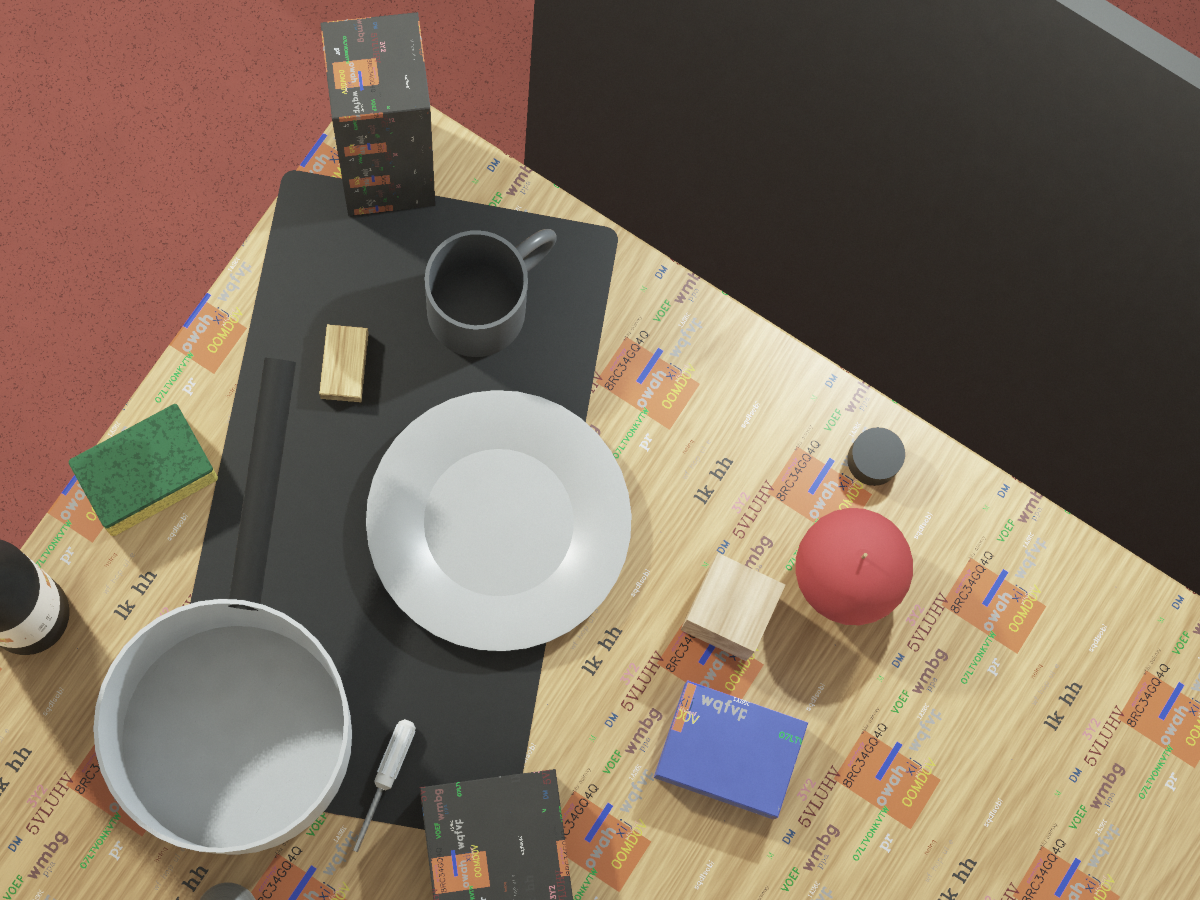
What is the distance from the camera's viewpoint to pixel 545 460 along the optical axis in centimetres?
167.2

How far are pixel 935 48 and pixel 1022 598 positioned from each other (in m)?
0.435

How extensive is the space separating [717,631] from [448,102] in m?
1.247

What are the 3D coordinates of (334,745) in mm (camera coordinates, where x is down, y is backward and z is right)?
(210, -1620, -189)

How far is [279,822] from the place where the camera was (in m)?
1.606

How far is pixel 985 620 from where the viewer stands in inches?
65.74

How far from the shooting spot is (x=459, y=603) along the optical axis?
1.641 meters

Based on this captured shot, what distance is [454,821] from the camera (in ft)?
5.171

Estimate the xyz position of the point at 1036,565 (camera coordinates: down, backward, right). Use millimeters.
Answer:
(85, -1681, 322)

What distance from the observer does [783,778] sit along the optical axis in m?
1.610

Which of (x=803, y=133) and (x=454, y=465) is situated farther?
(x=803, y=133)

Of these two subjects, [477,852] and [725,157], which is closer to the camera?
[477,852]

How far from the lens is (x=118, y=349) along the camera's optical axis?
2.611 metres

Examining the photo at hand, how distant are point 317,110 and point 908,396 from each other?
0.773 metres

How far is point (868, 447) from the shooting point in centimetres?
166.8

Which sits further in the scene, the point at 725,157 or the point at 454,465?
the point at 725,157

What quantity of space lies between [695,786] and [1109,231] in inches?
23.94
